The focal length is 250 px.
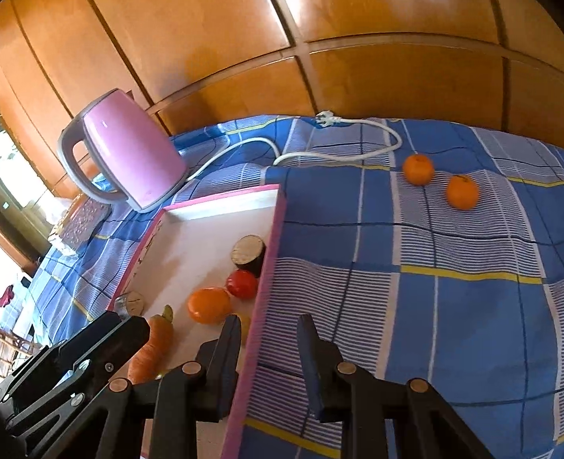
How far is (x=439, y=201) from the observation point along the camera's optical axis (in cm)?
23.4

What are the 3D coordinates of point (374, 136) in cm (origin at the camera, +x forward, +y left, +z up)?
(34.0, -14.2, 14.5)

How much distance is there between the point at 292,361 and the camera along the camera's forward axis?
16.7cm

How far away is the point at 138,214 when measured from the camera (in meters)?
0.44

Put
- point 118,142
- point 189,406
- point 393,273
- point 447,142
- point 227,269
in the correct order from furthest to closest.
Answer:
point 118,142 → point 447,142 → point 227,269 → point 393,273 → point 189,406

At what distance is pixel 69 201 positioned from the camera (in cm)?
45.5

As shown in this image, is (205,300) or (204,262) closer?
(205,300)

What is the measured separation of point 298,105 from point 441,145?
0.27m

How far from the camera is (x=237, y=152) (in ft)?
1.42

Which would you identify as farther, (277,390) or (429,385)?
(277,390)

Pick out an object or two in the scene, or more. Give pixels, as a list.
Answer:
- white power cord [342,158]

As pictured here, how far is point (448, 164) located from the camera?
0.864ft

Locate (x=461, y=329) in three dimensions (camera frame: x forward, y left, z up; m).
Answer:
(0.140, -0.141, -0.072)

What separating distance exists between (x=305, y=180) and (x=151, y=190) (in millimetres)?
280

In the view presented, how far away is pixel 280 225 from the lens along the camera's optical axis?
10.52 inches

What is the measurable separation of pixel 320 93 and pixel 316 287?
0.37m

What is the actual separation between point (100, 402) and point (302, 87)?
0.49m

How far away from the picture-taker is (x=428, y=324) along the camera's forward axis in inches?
6.08
